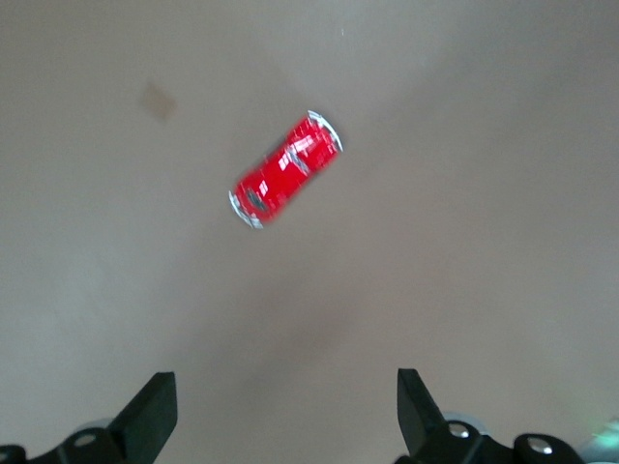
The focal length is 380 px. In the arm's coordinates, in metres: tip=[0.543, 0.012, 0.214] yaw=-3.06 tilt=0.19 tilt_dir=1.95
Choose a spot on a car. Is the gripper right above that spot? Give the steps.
Car: at (310, 147)
Where the gripper would land: (289, 241)
Error right in the picture ≈ 0.022 m
Error up in the picture ≈ 0.090 m
Picture right, in the arm's axes = (cos(yaw), sin(yaw)) = (cos(-3.06), sin(-3.06)) = (-0.997, -0.082)
Picture up, in the arm's axes = (-sin(yaw), cos(yaw)) = (0.082, -0.997)
Move = error right * picture right + error up * picture up = 0.022 * (-0.997, -0.082) + 0.090 * (0.082, -0.997) = (-0.015, -0.092) m
New position = tip + move = (0.543, 0.012) + (-0.015, -0.092) = (0.528, -0.080) m
Length of the move = sqrt((-0.015)^2 + (-0.092)^2) = 0.093 m
Lined up (within 0.02 m)? 0.093 >= 0.02, so no
